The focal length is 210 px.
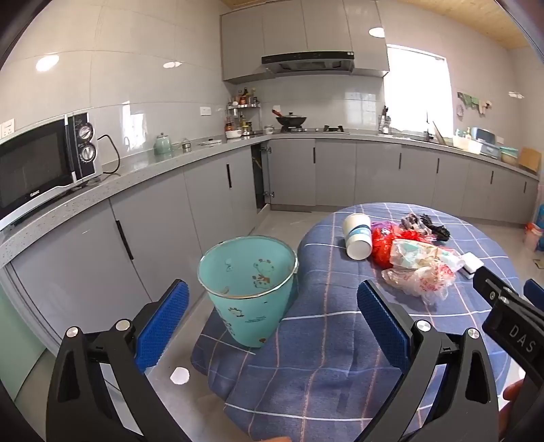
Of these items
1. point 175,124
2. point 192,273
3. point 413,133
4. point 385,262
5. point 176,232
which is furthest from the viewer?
point 413,133

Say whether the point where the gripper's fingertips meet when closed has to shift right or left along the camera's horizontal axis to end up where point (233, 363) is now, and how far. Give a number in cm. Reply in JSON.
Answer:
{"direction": "left", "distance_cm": 10.0}

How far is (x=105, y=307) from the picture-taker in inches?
18.68

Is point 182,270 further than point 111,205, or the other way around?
point 182,270

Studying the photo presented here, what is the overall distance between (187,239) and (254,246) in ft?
1.644

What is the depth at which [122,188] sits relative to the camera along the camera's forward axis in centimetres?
52.9

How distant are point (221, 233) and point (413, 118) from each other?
7.873 feet

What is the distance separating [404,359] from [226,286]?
533 mm

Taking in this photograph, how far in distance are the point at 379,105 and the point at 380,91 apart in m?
0.176

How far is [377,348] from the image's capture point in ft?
0.710

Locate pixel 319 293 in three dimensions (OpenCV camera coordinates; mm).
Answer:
(76, 115, 325)

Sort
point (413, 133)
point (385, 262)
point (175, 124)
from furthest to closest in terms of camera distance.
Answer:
1. point (413, 133)
2. point (175, 124)
3. point (385, 262)

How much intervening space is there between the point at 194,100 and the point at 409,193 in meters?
2.189

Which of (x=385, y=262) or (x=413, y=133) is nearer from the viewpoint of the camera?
(x=385, y=262)

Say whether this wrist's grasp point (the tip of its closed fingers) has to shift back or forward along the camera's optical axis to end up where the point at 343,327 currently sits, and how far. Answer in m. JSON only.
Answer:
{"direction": "forward", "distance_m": 0.135}

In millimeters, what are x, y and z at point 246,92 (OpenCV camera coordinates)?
(-308, -1554, 2122)

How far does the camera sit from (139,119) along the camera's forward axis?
41.94 inches

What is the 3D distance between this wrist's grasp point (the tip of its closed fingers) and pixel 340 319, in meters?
0.206

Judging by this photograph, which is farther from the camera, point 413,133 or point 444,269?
point 413,133

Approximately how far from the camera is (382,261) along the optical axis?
359 mm

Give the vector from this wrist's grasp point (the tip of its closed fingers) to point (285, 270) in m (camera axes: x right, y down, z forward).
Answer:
(0.033, 0.083, 0.386)

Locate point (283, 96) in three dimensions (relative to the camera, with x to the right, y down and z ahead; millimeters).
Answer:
(129, -1491, 2128)

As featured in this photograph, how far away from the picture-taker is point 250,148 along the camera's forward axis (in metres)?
1.495

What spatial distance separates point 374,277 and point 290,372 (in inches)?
8.60

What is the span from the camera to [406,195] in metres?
1.719

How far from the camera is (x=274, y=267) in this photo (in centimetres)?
55.2

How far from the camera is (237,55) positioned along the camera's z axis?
5.682 feet
